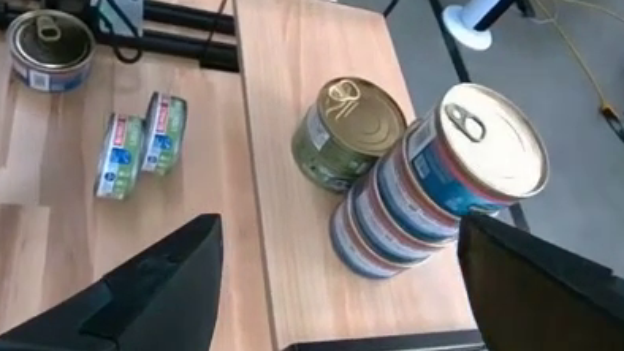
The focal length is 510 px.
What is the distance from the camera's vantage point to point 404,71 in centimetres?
226.4

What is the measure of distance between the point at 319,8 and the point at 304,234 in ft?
0.954

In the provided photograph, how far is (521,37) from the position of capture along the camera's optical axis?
285.3cm

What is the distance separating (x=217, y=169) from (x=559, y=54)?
2881 mm

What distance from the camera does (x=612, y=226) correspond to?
2332mm

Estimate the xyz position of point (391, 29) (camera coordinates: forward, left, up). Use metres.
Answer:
(2.380, -0.374, 0.689)

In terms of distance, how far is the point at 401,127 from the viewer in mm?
454

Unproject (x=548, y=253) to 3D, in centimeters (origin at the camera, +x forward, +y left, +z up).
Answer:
(8.5, -3.9, -1.3)

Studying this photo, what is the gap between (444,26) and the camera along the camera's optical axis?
256.0 centimetres

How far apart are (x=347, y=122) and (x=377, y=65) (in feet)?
0.589

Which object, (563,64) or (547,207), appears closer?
(547,207)

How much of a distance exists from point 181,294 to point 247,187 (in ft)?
1.747

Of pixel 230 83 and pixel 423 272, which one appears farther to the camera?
pixel 230 83

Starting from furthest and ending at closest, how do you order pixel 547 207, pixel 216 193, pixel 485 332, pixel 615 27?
pixel 615 27, pixel 547 207, pixel 216 193, pixel 485 332

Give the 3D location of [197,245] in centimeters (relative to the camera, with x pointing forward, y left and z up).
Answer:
(8.7, 1.9, -1.2)

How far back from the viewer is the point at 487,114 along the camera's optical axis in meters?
0.345

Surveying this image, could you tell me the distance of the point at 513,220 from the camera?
6.794ft

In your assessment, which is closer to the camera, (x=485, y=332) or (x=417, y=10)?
(x=485, y=332)

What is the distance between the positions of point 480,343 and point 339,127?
0.680ft

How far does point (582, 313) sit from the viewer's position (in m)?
0.069

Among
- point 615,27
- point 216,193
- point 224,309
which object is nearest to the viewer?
point 224,309

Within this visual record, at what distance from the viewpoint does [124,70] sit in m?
0.610

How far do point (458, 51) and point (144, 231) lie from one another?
228.4cm
